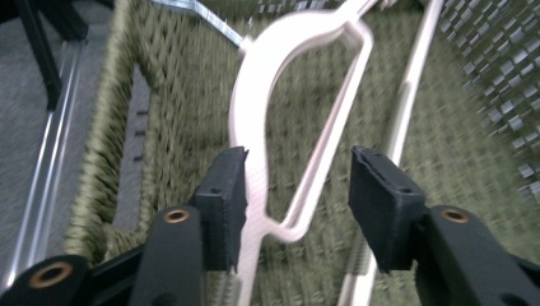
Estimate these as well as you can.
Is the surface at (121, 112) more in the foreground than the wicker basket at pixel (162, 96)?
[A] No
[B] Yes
B
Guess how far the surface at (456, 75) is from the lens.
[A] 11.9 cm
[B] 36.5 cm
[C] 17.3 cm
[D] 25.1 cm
D
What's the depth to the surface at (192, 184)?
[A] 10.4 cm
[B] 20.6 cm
B
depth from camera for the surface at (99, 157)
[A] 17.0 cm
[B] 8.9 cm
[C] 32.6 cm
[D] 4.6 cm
B
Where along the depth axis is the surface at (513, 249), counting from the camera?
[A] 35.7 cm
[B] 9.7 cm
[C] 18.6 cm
C
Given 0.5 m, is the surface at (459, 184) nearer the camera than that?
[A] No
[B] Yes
B
